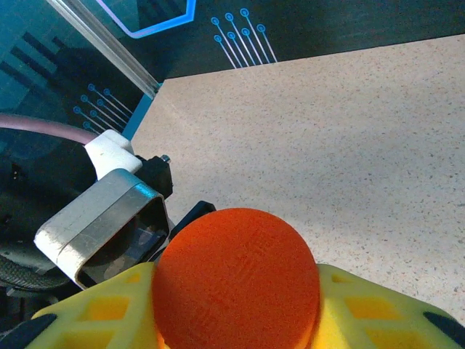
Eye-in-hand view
Please give the horizontal and the vertical move that line up the jaws with the round orange cap at pixel (236, 280). (in millimeters) Leave out the unit. Positive means left and up.
+1, +14
What distance is the round orange cap at pixel (236, 280) from the camera at? (in millimeters) Leave out the unit.
76
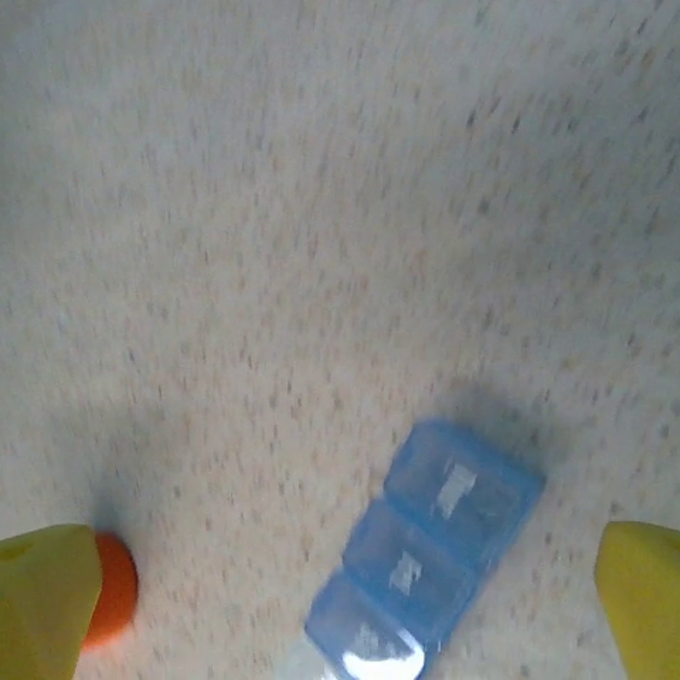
What distance is the pill box at pixel (428, 546) from the camera at? (in millimeters) Leave out the unit.
161
